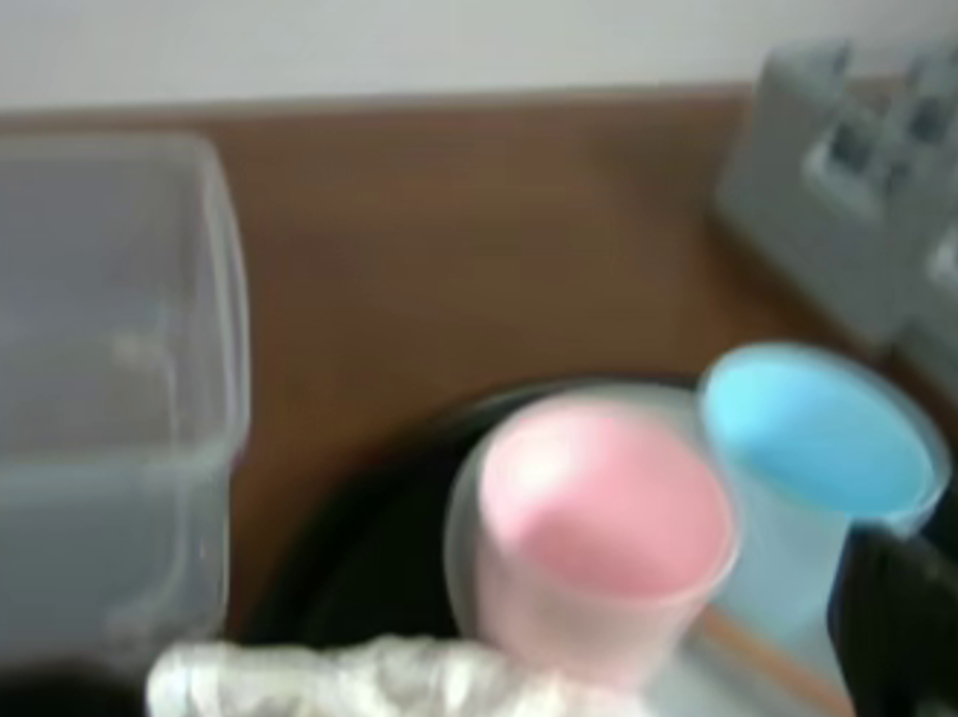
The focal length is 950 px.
Input: What's the image-vertical offset of the paper at (355, 703) from the gripper's line in the wrist camera? Measure in centimetres.
Output: down 17.0
Input: Given the gripper's current pointing direction, how far ahead of the fingertips is the pink cup at (593, 529)? Measure in centimetres. Leave out the unit.
Output: 15.9
Input: Project the fingertip-to-paper at (355, 703) vector onto the approach axis: how long is it? Measure in centimetres. Leave out the unit.
Output: 11.8
Input: Tell me which way, left or right, the TCP should go for the pink cup at (593, 529).
Output: right
Input: How far must I translate sideways so my jaws align with the paper at (355, 703)? Measure in centimetres.
Output: left 0.7
